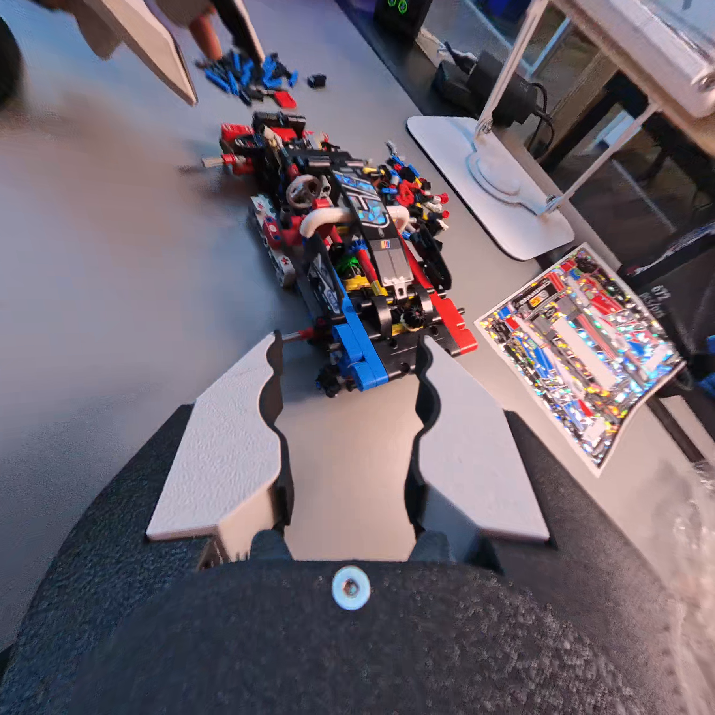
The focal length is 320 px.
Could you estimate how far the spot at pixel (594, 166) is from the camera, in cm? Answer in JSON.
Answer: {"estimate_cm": 33.8}
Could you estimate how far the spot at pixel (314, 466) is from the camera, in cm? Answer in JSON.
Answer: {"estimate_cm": 18.0}
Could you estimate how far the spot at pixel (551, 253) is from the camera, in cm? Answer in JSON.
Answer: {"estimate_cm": 39.0}
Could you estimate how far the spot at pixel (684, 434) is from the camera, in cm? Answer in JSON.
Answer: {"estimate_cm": 33.3}
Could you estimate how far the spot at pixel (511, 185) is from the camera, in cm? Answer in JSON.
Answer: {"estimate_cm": 39.6}
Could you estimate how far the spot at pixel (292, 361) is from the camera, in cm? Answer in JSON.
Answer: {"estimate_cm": 20.3}
